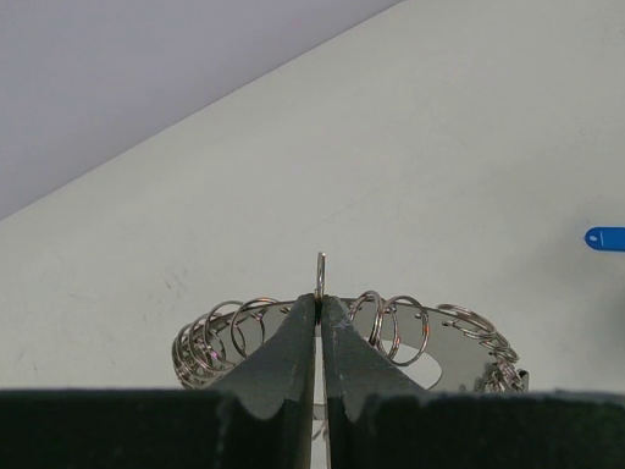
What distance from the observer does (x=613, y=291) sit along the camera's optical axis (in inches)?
14.18

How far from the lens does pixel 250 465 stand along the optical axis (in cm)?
4.3

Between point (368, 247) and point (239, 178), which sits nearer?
point (368, 247)

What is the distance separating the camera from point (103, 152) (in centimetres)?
60.5

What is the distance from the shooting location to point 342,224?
461 mm

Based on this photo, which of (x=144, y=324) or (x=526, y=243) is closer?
(x=526, y=243)

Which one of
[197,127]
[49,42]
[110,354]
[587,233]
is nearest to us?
[587,233]

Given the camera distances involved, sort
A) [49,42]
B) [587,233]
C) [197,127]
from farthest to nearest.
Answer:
[197,127], [49,42], [587,233]

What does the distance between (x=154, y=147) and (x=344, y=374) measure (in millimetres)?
569

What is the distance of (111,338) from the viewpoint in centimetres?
45.2

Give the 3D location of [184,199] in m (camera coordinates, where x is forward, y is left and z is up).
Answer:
(0.533, 0.140, 0.038)

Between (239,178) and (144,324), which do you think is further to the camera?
(239,178)

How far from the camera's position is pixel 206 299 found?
1.476ft

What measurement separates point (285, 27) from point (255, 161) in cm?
19.2

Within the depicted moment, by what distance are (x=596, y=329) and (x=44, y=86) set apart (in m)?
0.579

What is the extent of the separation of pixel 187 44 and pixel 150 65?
1.92 inches

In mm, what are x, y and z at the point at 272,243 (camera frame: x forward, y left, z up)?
(468, 38, -9)

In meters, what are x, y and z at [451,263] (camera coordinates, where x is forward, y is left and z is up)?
(0.409, -0.119, -0.025)

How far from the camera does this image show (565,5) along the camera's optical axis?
1.848ft

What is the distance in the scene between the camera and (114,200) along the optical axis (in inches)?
22.13

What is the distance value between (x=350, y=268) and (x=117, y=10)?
1.192ft

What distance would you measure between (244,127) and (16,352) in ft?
1.117

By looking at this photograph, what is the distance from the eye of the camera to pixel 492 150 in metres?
0.468
